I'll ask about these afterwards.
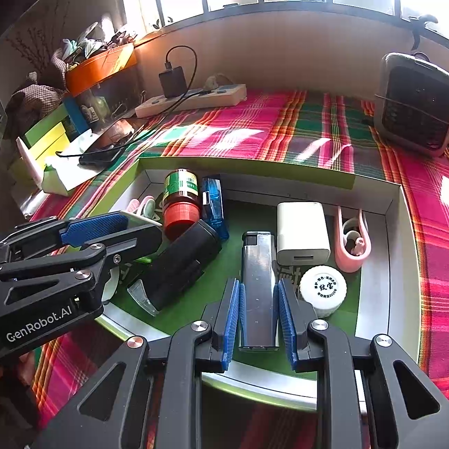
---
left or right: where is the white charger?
right
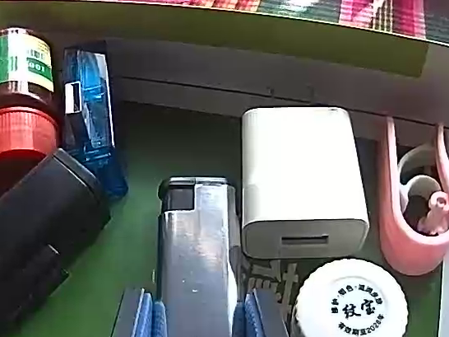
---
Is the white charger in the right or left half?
right
